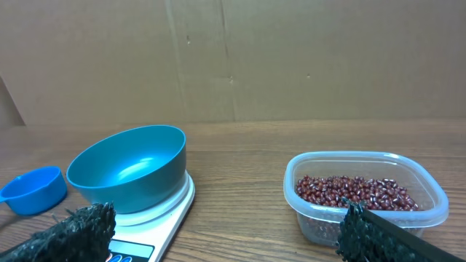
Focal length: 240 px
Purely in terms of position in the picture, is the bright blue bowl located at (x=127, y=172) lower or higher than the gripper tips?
higher
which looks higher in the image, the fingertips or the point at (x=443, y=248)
the fingertips
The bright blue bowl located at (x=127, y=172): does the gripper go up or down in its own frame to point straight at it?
down
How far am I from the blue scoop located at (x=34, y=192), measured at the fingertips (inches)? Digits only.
17.1
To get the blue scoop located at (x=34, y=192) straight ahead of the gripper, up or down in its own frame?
down
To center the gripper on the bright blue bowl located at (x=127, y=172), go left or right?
left
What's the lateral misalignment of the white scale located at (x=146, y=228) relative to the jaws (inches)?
4.4 to the left
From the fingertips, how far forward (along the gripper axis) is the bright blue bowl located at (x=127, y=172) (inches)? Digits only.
10.5
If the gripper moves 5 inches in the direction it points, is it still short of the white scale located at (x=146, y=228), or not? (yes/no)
yes
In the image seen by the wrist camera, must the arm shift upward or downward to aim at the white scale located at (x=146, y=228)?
down
